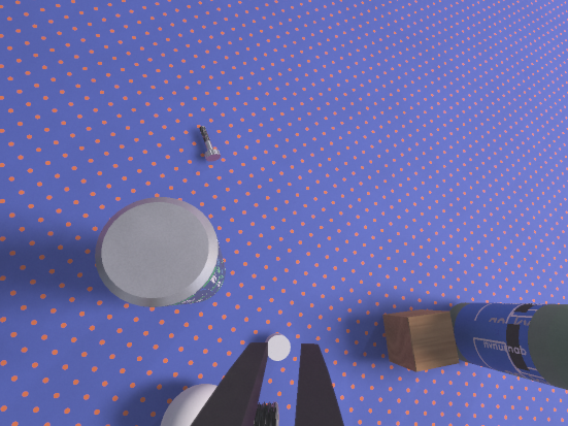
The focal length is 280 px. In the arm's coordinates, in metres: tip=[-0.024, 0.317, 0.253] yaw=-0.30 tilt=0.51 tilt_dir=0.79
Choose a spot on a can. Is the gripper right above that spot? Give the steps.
Can: at (160, 254)
Where the gripper would land: (256, 320)
Error right in the image: about -0.055 m
Error up in the image: about 0.039 m
Image right, in the arm's axes = (cos(yaw), sin(yaw)) = (cos(-0.30), sin(-0.30)) = (0.955, -0.296)
Image up, in the arm's axes = (-sin(yaw), cos(yaw)) = (0.296, 0.955)
Move = error right * image right + error up * image up = -0.055 * (0.955, -0.296) + 0.039 * (0.296, 0.955) = (-0.041, 0.054) m
Goal = tip + move = (-0.024, 0.317) + (-0.041, 0.054) = (-0.065, 0.371) m
Distance to move = sqrt((-0.041)^2 + 0.054^2) = 0.068 m
Lined up (within 0.02 m)? 0.068 >= 0.02, so no
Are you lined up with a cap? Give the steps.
Cap: at (277, 347)
Where the gripper would land: (256, 320)
Error right in the image: about 0.019 m
Error up in the image: about -0.021 m
Image right, in the arm's axes = (cos(yaw), sin(yaw)) = (cos(-0.30), sin(-0.30)) = (0.955, -0.296)
Image up, in the arm's axes = (-sin(yaw), cos(yaw)) = (0.296, 0.955)
Move = error right * image right + error up * image up = 0.019 * (0.955, -0.296) + (-0.021) * (0.296, 0.955) = (0.012, -0.026) m
Goal = tip + move = (-0.024, 0.317) + (0.012, -0.026) = (-0.012, 0.291) m
Distance to move = sqrt(0.012^2 + (-0.026)^2) = 0.029 m
Lined up (within 0.02 m)? 0.029 >= 0.02, so no
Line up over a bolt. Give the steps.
Bolt: at (208, 144)
Where the gripper would land: (256, 320)
Error right in the image: about -0.056 m
Error up in the image: about 0.165 m
Image right, in the arm's axes = (cos(yaw), sin(yaw)) = (cos(-0.30), sin(-0.30)) = (0.955, -0.296)
Image up, in the arm's axes = (-sin(yaw), cos(yaw)) = (0.296, 0.955)
Move = error right * image right + error up * image up = -0.056 * (0.955, -0.296) + 0.165 * (0.296, 0.955) = (-0.005, 0.174) m
Goal = tip + move = (-0.024, 0.317) + (-0.005, 0.174) = (-0.029, 0.491) m
Distance to move = sqrt((-0.005)^2 + 0.174^2) = 0.174 m
Lined up before moving (within 0.02 m)? 0.174 >= 0.02, so no
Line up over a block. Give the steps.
Block: at (421, 339)
Where the gripper would land: (256, 320)
Error right in the image: about 0.142 m
Error up in the image: about -0.012 m
Image right, in the arm's axes = (cos(yaw), sin(yaw)) = (cos(-0.30), sin(-0.30)) = (0.955, -0.296)
Image up, in the arm's axes = (-sin(yaw), cos(yaw)) = (0.296, 0.955)
Move = error right * image right + error up * image up = 0.142 * (0.955, -0.296) + (-0.012) * (0.296, 0.955) = (0.132, -0.053) m
Goal = tip + move = (-0.024, 0.317) + (0.132, -0.053) = (0.108, 0.264) m
Distance to move = sqrt(0.132^2 + (-0.053)^2) = 0.142 m
Lined up before moving (within 0.02 m)? 0.142 >= 0.02, so no
